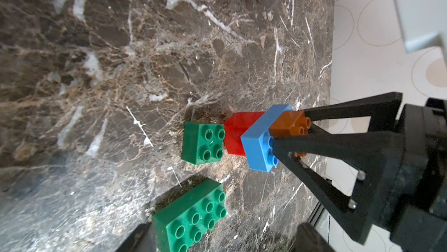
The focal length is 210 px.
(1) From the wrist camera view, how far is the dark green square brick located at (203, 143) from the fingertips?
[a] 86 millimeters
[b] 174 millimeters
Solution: [a] 86 millimeters
